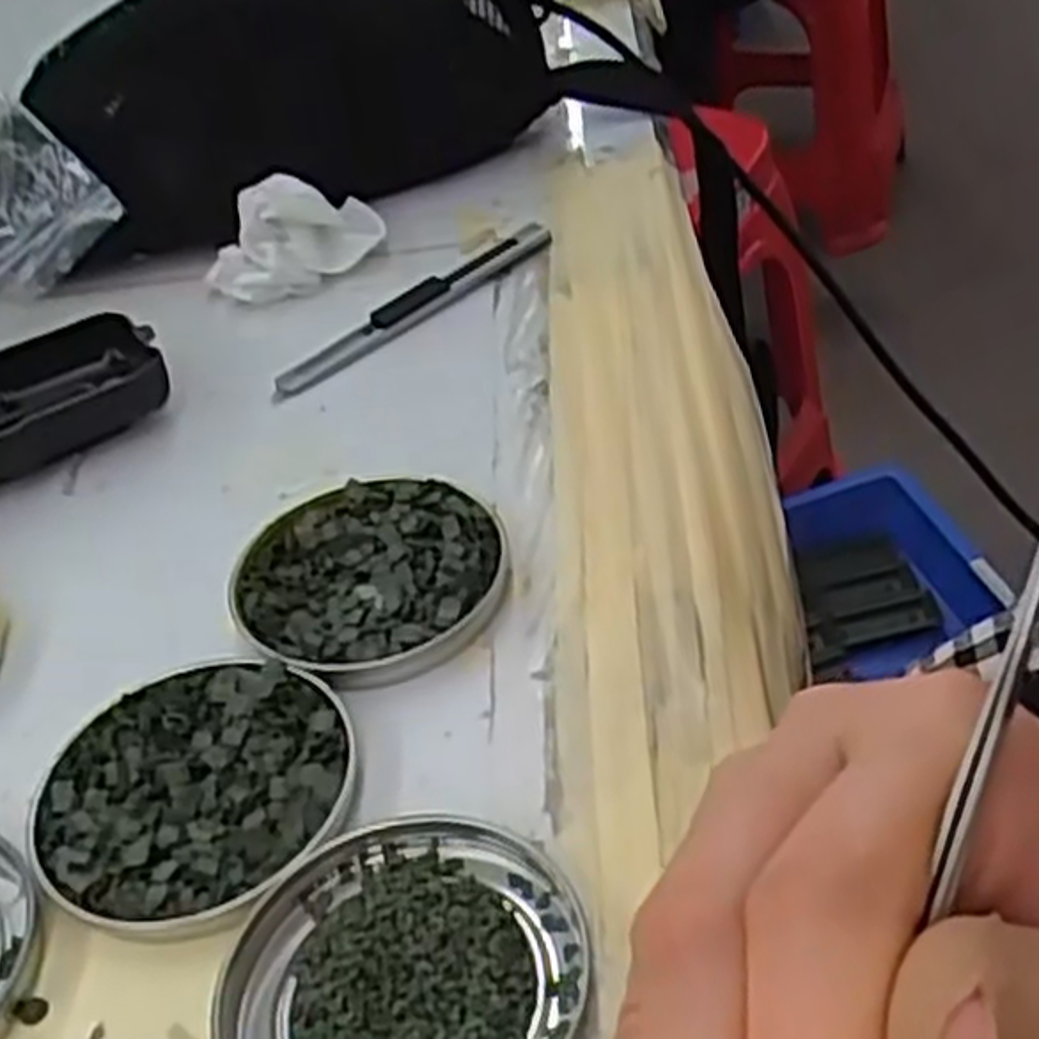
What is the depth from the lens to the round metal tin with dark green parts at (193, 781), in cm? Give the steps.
Edges: (32, 799), (356, 797)
Actual size parallel to the image plane: about 8.2 cm
Size in the image = sqrt((356 - 32)^2 + (799 - 797)^2) = 324 px
Focal length: about 1270 px
Depth = focal length * actual size / size in the image = 1270 * 8.2 / 324 = 32.1 cm
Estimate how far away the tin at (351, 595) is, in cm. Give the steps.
Edges: (228, 585), (503, 585)
Actual size parallel to the image plane: about 8.0 cm
Size in the image = 503 - 228 = 275 px
Depth = focal length * actual size / size in the image = 1270 * 8.0 / 275 = 36.9 cm
